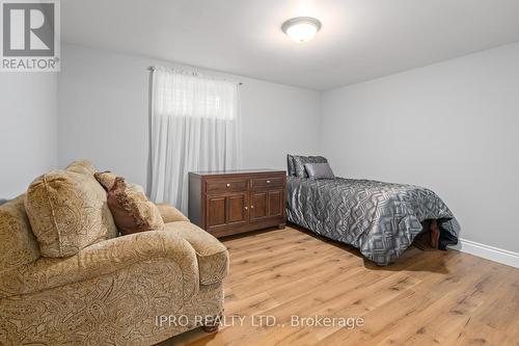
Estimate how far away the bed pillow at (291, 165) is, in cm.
411.3
